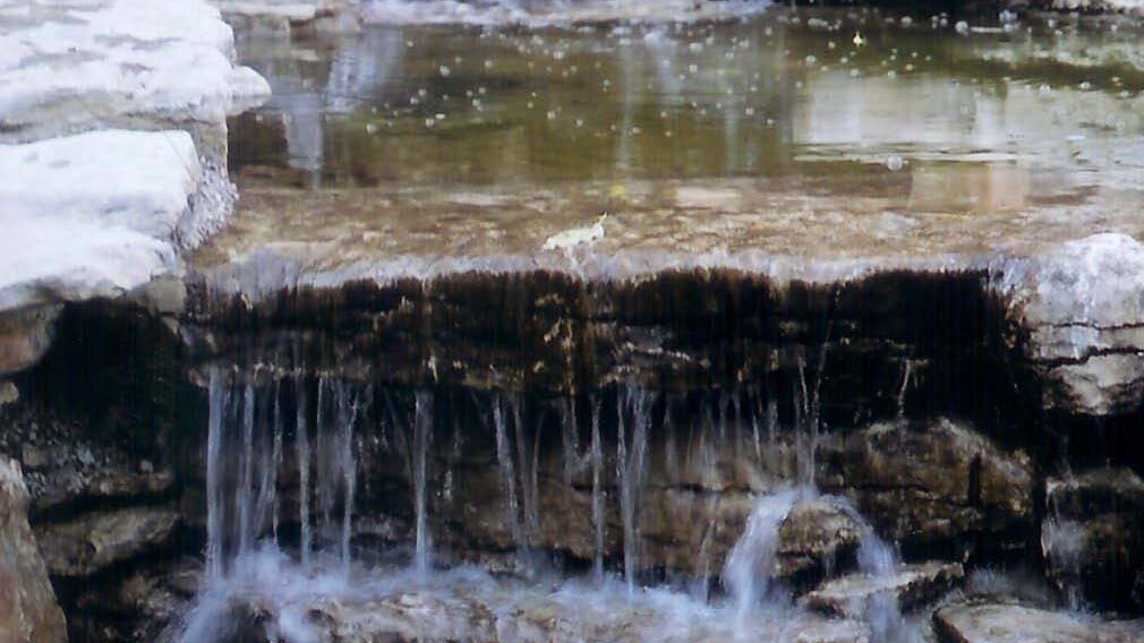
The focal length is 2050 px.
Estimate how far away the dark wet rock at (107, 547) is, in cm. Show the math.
Edges: (42, 557), (179, 519)
Real span ≈ 30.3 cm
Span in pixels = √((179 - 42)² + (557 - 519)²) = 142 px
Depth = focal length × real span / span in pixels = 2050 × 30.3 / 142 = 437.4 cm
